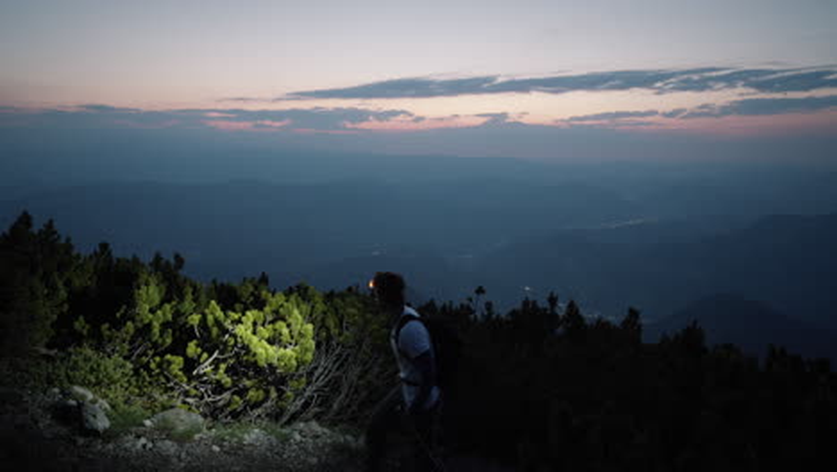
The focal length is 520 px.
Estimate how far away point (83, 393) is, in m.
4.52
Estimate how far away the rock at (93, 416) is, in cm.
416.0
